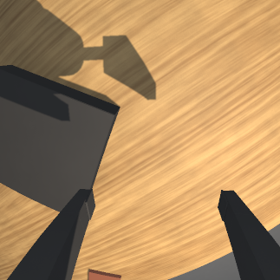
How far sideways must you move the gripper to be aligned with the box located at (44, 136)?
left 12.3cm
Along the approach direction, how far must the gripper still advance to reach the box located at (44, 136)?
approx. 9.0cm
